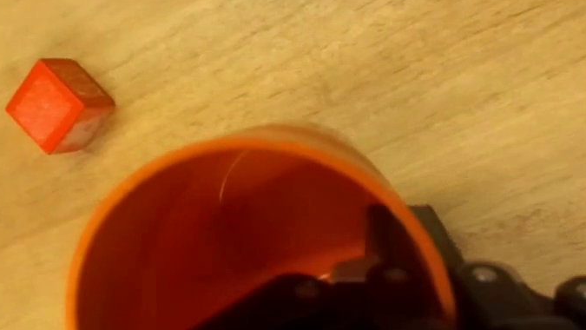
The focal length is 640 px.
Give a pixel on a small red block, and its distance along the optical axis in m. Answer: (x=51, y=106), 0.325 metres
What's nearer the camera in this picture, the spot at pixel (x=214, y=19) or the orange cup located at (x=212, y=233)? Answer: The orange cup located at (x=212, y=233).
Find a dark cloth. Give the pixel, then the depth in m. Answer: Not found.
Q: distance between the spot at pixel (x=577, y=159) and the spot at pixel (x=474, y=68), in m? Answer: 0.060 metres.
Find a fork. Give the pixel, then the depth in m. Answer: Not visible.
